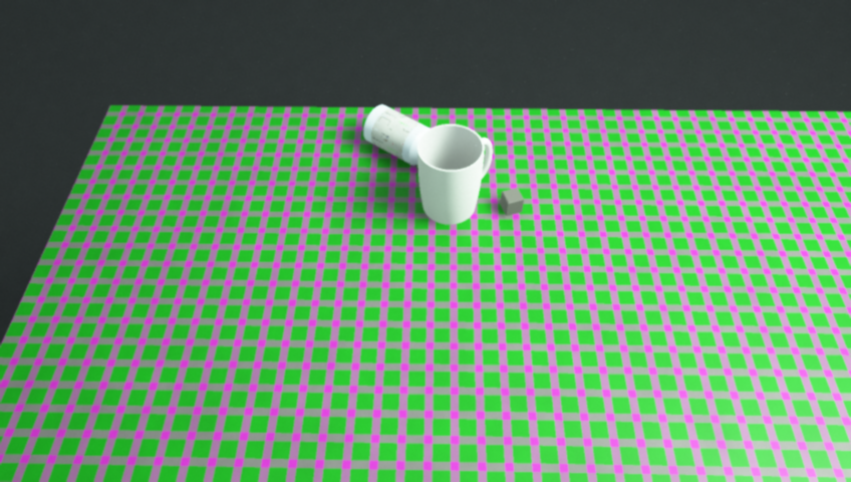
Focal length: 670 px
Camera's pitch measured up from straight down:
38°
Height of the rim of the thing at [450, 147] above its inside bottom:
11.0 cm
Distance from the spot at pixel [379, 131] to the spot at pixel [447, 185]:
18.3 cm
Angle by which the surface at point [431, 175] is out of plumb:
1°
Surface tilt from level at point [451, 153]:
88°
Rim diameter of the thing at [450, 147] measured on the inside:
8.5 cm
